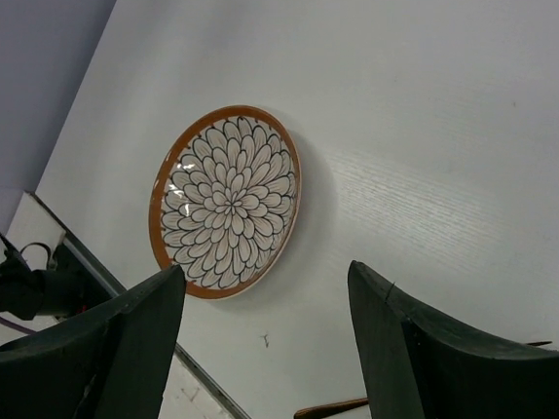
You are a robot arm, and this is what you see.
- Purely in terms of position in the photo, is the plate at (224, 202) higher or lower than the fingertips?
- Higher
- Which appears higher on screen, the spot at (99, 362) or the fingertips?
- The fingertips
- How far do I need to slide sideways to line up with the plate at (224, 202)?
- Left by 5.5 cm
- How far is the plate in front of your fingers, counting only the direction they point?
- 21.2 cm
